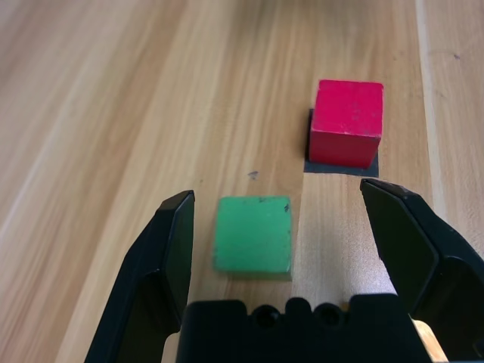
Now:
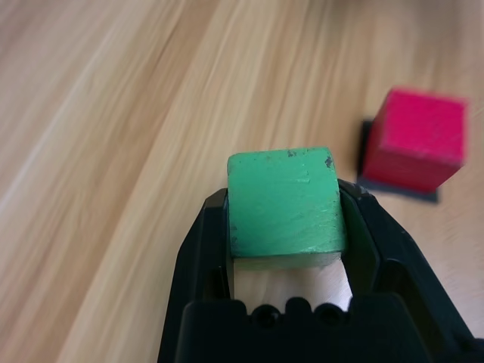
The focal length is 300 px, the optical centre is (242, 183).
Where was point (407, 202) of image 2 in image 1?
[350, 177]
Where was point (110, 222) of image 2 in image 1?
[99, 224]
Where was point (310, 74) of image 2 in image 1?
[262, 75]
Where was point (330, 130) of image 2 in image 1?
[281, 123]
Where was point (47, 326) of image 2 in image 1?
[54, 315]
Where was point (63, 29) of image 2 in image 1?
[47, 63]
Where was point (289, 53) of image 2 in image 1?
[243, 58]
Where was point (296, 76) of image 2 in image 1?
[249, 78]
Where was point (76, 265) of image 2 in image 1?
[74, 263]
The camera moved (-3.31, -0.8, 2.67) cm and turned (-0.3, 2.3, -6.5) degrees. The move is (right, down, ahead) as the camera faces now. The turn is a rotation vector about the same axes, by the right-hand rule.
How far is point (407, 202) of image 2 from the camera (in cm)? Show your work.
In image 1: (350, 177)
Lens distortion: small
Without the rotation = (350, 177) rotated by (0.3, -2.3, 6.5) degrees = (337, 187)
Parallax in x = 337 - 407 = -70 px
Pixels from centre = 337 - 242 = 95 px
Depth = (focal length * move right - pixels from centre * move ahead) / parallax = (300 * (-3.31) - 95 * 2.67) / (-70) = (-993 - 253.65) / (-70) = -1246.65 / (-70) = 17.8 cm
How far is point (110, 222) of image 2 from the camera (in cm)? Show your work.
In image 1: (99, 224)
Lens distortion: small
Without the rotation = (99, 224) rotated by (0.3, -2.3, 6.5) degrees = (80, 206)
Parallax in x = 80 - 110 = -30 px
Pixels from centre = 80 - 242 = -162 px
Depth = (focal length * move right - pixels from centre * move ahead) / parallax = (300 * (-3.31) - (-162) * 2.67) / (-30) = (-993 - (-432.54)) / (-30) = -560.46 / (-30) = 18.7 cm
